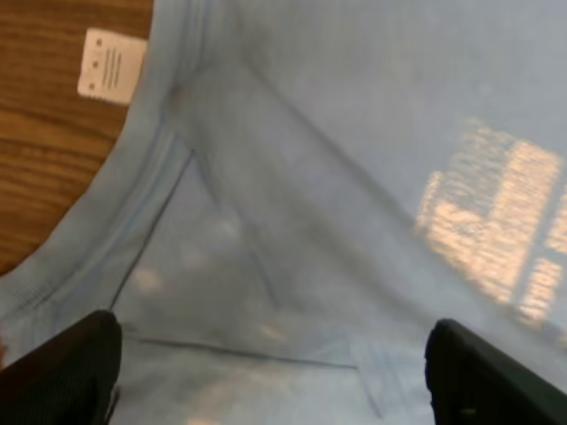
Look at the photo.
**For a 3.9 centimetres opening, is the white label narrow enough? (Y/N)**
Y

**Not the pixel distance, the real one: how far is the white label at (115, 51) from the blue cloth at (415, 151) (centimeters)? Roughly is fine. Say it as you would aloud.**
Thirteen centimetres

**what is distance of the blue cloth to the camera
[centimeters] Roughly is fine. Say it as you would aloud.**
Nineteen centimetres

